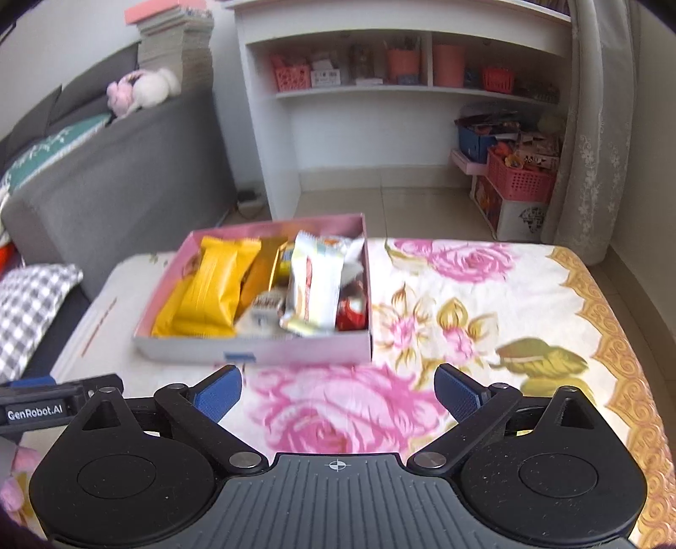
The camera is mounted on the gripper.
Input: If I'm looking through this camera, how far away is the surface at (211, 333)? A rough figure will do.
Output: Approx. 28 cm
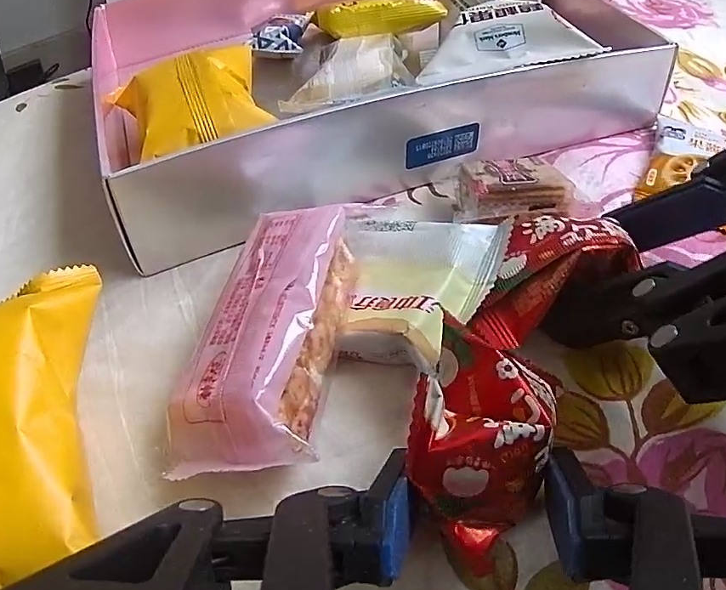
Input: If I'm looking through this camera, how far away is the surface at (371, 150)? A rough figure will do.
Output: Approx. 23 cm
